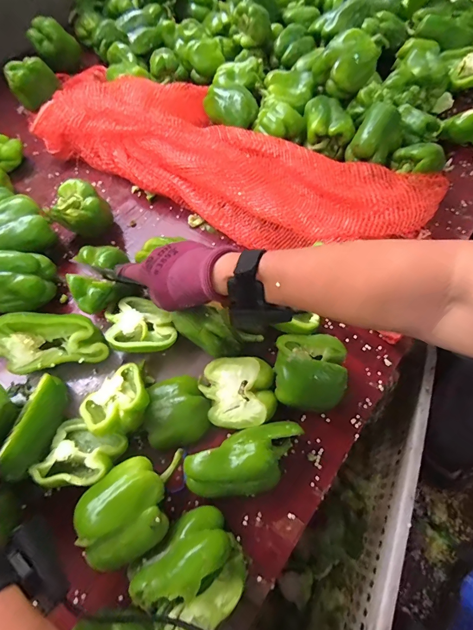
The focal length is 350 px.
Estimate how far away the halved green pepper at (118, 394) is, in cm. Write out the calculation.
Endpoints: (125, 363), (125, 434)
Physical size ≈ 8.8 cm
Size in pixels = 434 - 363 = 71 px
Depth = focal length · physical size / size in pixels = 350 · 8.8 / 71 = 43.4 cm
